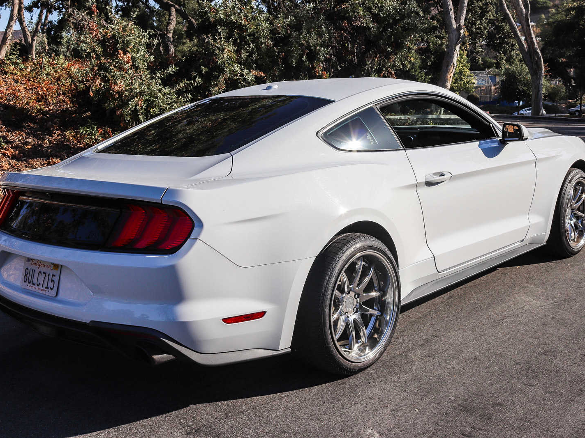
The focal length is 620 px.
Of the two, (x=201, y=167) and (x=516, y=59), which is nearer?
(x=201, y=167)

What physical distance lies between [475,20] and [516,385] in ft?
115

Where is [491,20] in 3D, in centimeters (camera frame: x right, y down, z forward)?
(1227, -1229, 3858)

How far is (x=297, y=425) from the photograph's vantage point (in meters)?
2.95

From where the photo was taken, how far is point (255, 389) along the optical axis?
3.34 m

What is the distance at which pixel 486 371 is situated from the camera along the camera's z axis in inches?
137

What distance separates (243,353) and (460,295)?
7.79 ft

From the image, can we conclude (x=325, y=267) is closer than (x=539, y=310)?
Yes

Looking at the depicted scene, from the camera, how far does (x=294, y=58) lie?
52.2 feet

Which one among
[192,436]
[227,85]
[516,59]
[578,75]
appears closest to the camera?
[192,436]

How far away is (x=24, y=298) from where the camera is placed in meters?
3.14

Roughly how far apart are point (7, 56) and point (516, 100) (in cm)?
6796

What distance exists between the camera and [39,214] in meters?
3.20

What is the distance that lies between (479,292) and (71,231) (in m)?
3.17

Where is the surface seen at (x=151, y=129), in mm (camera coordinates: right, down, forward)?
(-956, -610, 4208)

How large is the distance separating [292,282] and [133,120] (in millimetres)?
10821

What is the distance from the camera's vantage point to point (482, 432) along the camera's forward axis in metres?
2.86

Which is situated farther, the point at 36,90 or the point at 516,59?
the point at 516,59

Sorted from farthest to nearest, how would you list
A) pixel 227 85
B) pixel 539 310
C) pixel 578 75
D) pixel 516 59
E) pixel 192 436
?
pixel 578 75 > pixel 516 59 > pixel 227 85 > pixel 539 310 > pixel 192 436

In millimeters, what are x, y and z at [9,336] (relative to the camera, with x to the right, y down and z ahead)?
(-1876, 783, 4103)

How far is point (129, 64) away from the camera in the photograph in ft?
41.3

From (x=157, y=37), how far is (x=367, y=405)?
60.8ft

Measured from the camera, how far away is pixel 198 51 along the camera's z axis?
47.9 ft
